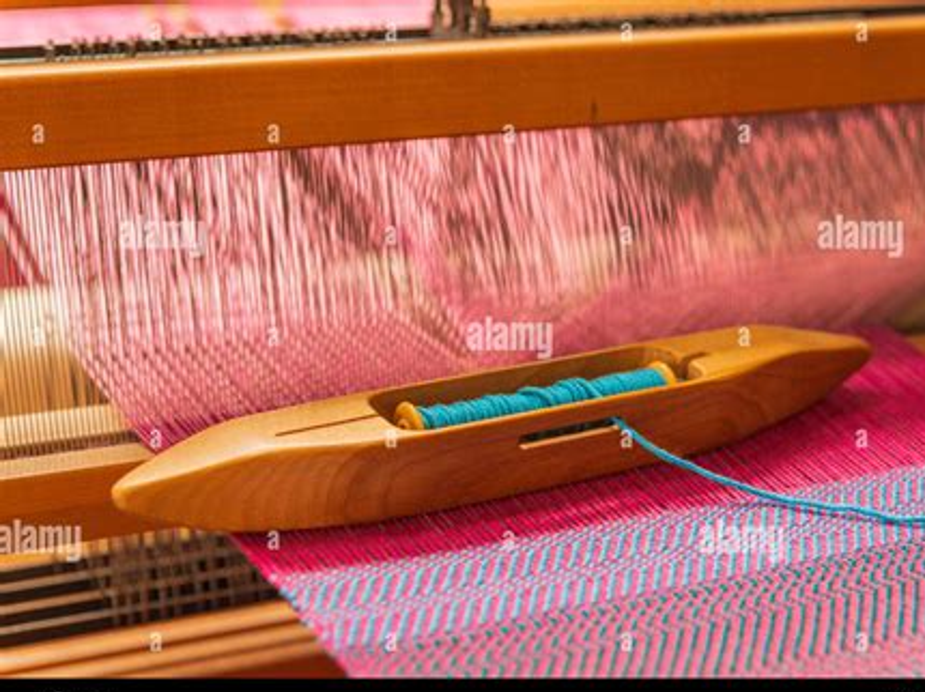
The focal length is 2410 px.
(1) Is the turquoise thread at (538, 398) out past 0.4 m from the camera?
Solution: yes
(2) Give me the depth of the spot at (900, 364). A rough figure will do.
Solution: 1.03 m
(3) What's the depth of the spot at (399, 226) in this frame? A rough figure will do.
Solution: 0.97 m
(4) From this vantage point, how far off is the spot at (485, 314)? A rough figure will do.
Solution: 0.99 m
(5) I'd like the distance from the camera to the spot at (360, 413). A rough figure will do.
Solution: 0.90 m
